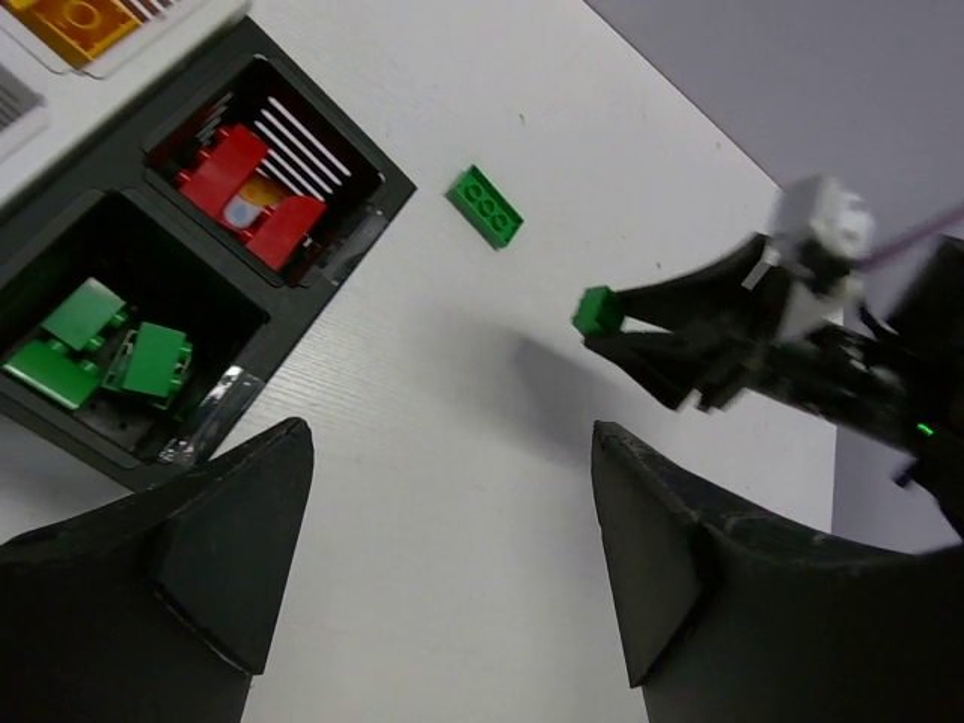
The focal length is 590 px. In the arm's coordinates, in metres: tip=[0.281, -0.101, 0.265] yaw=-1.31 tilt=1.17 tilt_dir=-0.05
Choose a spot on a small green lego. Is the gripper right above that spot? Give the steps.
Small green lego: at (92, 309)
Going straight down, the gripper lands at: (211, 457)
Offset right in the image ≈ -0.071 m
Offset up in the image ≈ 0.066 m
Image right, in the arm's axes = (cos(yaw), sin(yaw)) = (cos(-1.31), sin(-1.31)) = (0.258, -0.966)
Image up, in the arm's axes = (-sin(yaw), cos(yaw)) = (0.966, 0.258)
Move = offset right * image right + offset up * image up = -0.071 * (0.258, -0.966) + 0.066 * (0.966, 0.258) = (0.045, 0.086) m
Target = tip + move = (0.281, -0.101) + (0.045, 0.086) = (0.326, -0.015) m
Distance to move = sqrt(0.045^2 + 0.086^2) = 0.097 m
Lined up (within 0.02 m)? 0.097 >= 0.02, so no
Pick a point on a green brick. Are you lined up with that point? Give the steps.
Green brick: at (68, 383)
Going straight down, the gripper lands at: (211, 457)
Offset right in the image ≈ -0.077 m
Offset up in the image ≈ 0.029 m
Image right, in the arm's axes = (cos(yaw), sin(yaw)) = (cos(-1.31), sin(-1.31)) = (0.258, -0.966)
Image up, in the arm's axes = (-sin(yaw), cos(yaw)) = (0.966, 0.258)
Move = offset right * image right + offset up * image up = -0.077 * (0.258, -0.966) + 0.029 * (0.966, 0.258) = (0.008, 0.082) m
Target = tip + move = (0.281, -0.101) + (0.008, 0.082) = (0.289, -0.019) m
Distance to move = sqrt(0.008^2 + 0.082^2) = 0.082 m
Lined up (within 0.02 m)? 0.082 >= 0.02, so no
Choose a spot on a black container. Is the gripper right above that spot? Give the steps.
Black container: at (109, 217)
Going straight down, the gripper lands at: (211, 457)
Offset right in the image ≈ -0.072 m
Offset up in the image ≈ 0.094 m
Image right, in the arm's axes = (cos(yaw), sin(yaw)) = (cos(-1.31), sin(-1.31)) = (0.258, -0.966)
Image up, in the arm's axes = (-sin(yaw), cos(yaw)) = (0.966, 0.258)
Move = offset right * image right + offset up * image up = -0.072 * (0.258, -0.966) + 0.094 * (0.966, 0.258) = (0.072, 0.094) m
Target = tip + move = (0.281, -0.101) + (0.072, 0.094) = (0.353, -0.007) m
Distance to move = sqrt(0.072^2 + 0.094^2) = 0.118 m
Lined up (within 0.02 m)? 0.118 >= 0.02, so no
